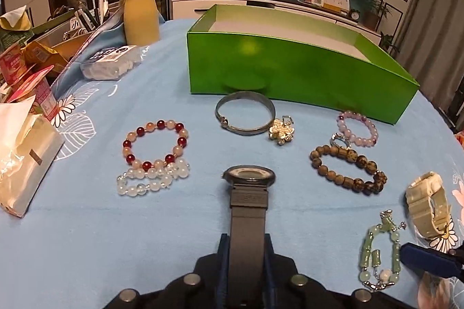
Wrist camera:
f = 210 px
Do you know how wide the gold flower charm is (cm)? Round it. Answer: 2
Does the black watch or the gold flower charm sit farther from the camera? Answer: gold flower charm
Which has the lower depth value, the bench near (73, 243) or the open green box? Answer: bench
